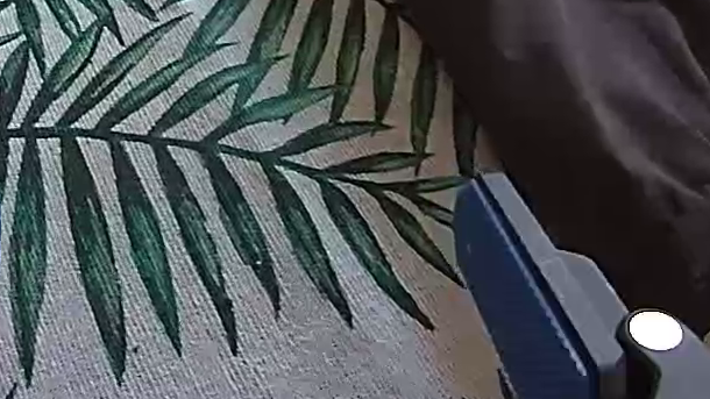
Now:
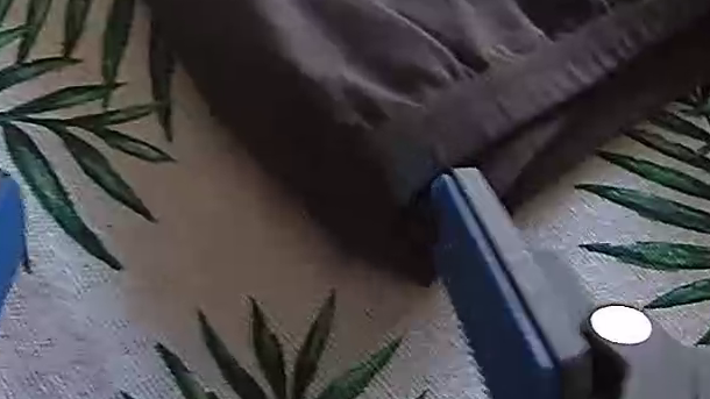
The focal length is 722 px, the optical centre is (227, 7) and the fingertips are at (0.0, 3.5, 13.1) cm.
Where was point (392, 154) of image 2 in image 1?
[692, 248]
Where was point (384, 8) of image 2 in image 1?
[673, 113]
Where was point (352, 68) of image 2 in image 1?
[656, 165]
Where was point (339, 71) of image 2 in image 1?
[649, 168]
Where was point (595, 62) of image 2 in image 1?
out of view
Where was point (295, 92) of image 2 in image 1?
[615, 184]
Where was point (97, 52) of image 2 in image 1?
[406, 121]
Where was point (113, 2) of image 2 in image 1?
[417, 73]
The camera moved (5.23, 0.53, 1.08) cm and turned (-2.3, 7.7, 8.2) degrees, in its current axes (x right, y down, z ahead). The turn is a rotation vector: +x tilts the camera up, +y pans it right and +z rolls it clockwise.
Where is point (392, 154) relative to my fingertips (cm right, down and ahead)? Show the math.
Match in image 1: (692, 248)
Lens distortion: too large to triangulate
Estimated depth: about 12.6 cm
Right of the camera = (x - centre x) * depth / focal length = (392 - 227) * 12.6 / 722 = 2.9 cm
Down from the camera = (y - centre y) * depth / focal length = (154 - 7) * 12.6 / 722 = 2.6 cm
Offset = (right, down, depth) - fingertips = (2.9, 2.6, 12.6) - (0.0, 3.5, 13.1) = (2.9, -0.9, -0.5) cm
Between the fingers? maybe
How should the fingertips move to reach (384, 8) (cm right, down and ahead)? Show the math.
Match in image 1: (673, 113)
Lens distortion: too large to triangulate
Estimated depth: about 14.9 cm
Right of the camera = (x - centre x) * depth / focal length = (384 - 227) * 14.9 / 722 = 3.2 cm
Down from the camera = (y - centre y) * depth / focal length = (8 - 7) * 14.9 / 722 = 0.0 cm
Offset = (right, down, depth) - fingertips = (3.2, 0.0, 14.9) - (0.0, 3.5, 13.1) = (3.2, -3.5, 1.8) cm
Between the fingers? no
